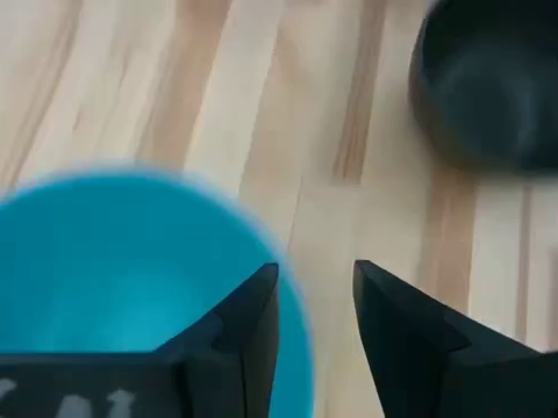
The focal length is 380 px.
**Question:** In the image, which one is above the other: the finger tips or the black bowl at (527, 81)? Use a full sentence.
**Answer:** The black bowl at (527, 81) appears above the finger tips in the image.

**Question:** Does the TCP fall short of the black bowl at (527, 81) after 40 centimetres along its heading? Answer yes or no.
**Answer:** No.

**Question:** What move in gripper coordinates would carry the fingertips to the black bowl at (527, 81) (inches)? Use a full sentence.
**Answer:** Using the gripper's own axes, the move from the fingertips to the black bowl at (527, 81) is 7.2 inches to the right, 2.1 inches up and 8.4 inches forward.

